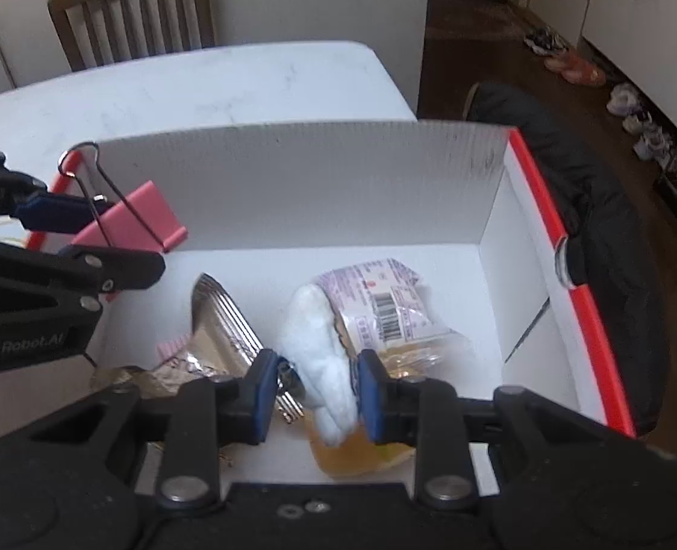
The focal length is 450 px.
Tell me the distance from the camera to point column 453, row 236. Measure in cm. Format: JSON
Answer: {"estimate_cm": 32.0}
Tell me the distance from the camera to point column 364, row 270. Measure in cm. Format: JSON
Answer: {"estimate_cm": 25.6}
Tell me the distance from the camera to point column 203, row 340. Measure in cm. Format: JSON
Answer: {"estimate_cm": 23.3}
Tell me the distance from the camera to point column 527, row 210. Measure in cm. Format: JSON
Answer: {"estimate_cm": 22.8}
